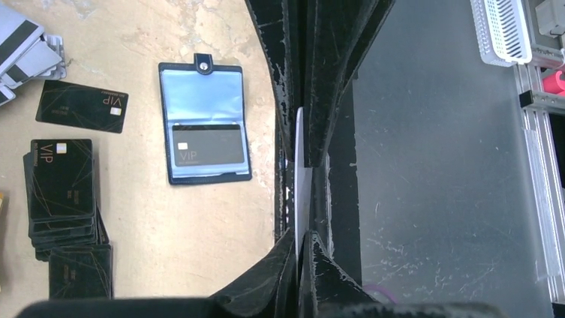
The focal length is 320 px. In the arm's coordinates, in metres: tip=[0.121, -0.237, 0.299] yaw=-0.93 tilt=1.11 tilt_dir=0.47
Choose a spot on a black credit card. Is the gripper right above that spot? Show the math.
Black credit card: at (76, 105)
Spot straight below the gripper: (235, 252)
Offset right in the image ≈ -0.196 m
Offset up in the image ≈ 0.166 m
Image right, in the arm's axes = (cos(yaw), sin(yaw)) = (cos(-0.93), sin(-0.93)) = (0.598, -0.802)
Image up, in the arm's axes = (-sin(yaw), cos(yaw)) = (0.802, 0.598)
Move = offset right * image right + offset up * image up = -0.196 * (0.598, -0.802) + 0.166 * (0.802, 0.598) = (0.016, 0.256) m
New position = tip + move = (0.121, -0.237) + (0.016, 0.256) = (0.137, 0.019) m
Length of the move = sqrt(0.016^2 + 0.256^2) = 0.256 m
Lined up (within 0.02 m)? 0.256 >= 0.02, so no
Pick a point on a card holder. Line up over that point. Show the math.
Card holder: at (200, 85)
Spot straight below the gripper: (235, 252)
Offset right in the image ≈ -0.061 m
Offset up in the image ≈ 0.205 m
Image right, in the arm's axes = (cos(yaw), sin(yaw)) = (cos(-0.93), sin(-0.93)) = (0.598, -0.802)
Image up, in the arm's axes = (-sin(yaw), cos(yaw)) = (0.802, 0.598)
Move = offset right * image right + offset up * image up = -0.061 * (0.598, -0.802) + 0.205 * (0.802, 0.598) = (0.128, 0.172) m
New position = tip + move = (0.121, -0.237) + (0.128, 0.172) = (0.249, -0.065) m
Length of the move = sqrt(0.128^2 + 0.172^2) = 0.214 m
Lined up to begin with (within 0.02 m)? 0.214 >= 0.02, so no
